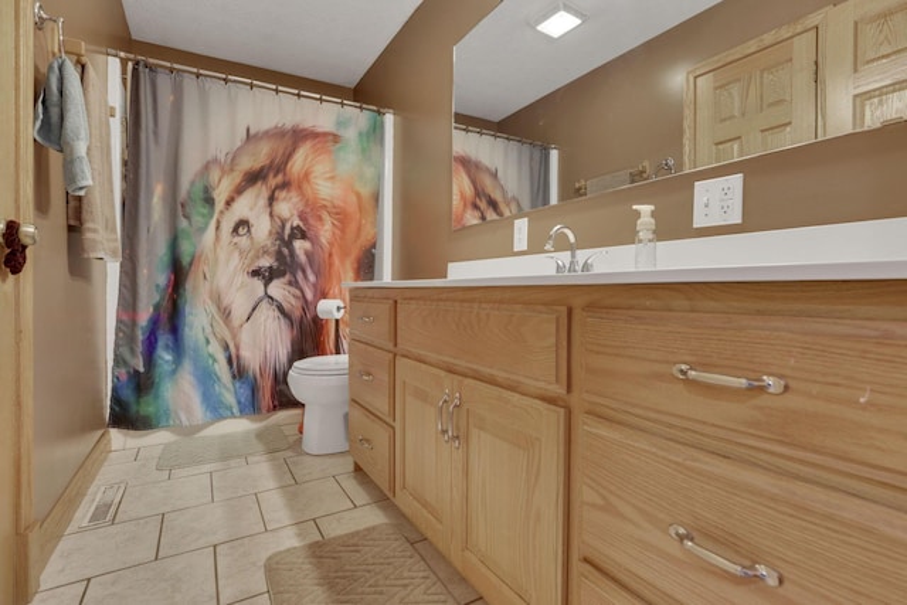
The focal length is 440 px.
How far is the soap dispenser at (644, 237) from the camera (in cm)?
120.5
